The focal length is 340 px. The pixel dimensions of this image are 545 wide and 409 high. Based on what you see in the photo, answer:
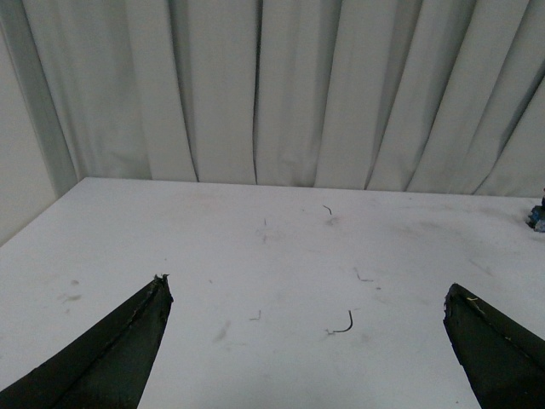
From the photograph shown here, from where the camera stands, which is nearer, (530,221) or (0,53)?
(0,53)

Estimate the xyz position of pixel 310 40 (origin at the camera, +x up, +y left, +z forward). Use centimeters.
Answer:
(26.5, -5.8, 53.1)

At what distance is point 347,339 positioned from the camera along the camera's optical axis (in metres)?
0.391

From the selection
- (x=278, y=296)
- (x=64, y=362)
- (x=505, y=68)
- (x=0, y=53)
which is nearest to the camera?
(x=64, y=362)

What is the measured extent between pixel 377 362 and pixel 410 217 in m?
0.332

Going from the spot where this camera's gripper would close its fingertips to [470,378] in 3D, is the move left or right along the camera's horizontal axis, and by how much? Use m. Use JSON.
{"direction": "right", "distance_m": 0.043}

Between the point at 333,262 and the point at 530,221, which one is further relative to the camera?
the point at 530,221

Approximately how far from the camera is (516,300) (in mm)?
458

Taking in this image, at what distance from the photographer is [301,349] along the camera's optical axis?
37.7 centimetres

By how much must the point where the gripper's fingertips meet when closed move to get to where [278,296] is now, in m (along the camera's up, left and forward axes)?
(-0.093, 0.002, 0.343)

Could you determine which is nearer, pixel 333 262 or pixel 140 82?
pixel 333 262

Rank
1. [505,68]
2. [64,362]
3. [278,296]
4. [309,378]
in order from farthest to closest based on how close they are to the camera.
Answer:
[505,68] → [278,296] → [309,378] → [64,362]

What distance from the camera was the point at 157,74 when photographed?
1.844 feet

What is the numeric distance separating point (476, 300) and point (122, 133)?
0.685 m

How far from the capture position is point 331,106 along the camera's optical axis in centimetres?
59.0

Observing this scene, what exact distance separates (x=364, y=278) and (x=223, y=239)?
8.88 inches

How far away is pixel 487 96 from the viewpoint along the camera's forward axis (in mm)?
562

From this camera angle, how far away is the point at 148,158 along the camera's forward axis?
67.2 centimetres

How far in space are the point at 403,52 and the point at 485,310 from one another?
22.09 inches

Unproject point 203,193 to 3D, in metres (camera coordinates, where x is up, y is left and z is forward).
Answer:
(0.030, 0.138, 0.674)

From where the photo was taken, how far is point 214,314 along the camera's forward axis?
0.415 meters

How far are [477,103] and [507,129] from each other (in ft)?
0.318

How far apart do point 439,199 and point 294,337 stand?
46.8 centimetres

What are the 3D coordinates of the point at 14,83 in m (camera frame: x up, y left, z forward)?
(0.194, 0.399, 0.518)

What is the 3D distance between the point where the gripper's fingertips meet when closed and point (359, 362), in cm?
31.3

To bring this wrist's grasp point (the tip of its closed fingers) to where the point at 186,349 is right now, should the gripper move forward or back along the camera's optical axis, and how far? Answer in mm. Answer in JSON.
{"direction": "forward", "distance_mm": 270}

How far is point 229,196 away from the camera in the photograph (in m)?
0.668
